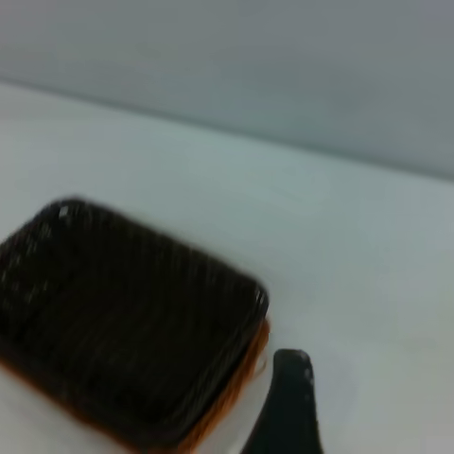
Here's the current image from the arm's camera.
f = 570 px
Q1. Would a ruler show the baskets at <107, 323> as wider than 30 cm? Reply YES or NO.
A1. NO.

